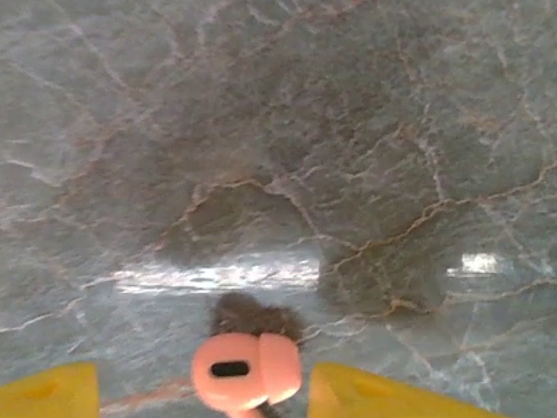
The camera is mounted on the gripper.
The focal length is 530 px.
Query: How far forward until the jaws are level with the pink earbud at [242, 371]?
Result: About 0.9 centimeters
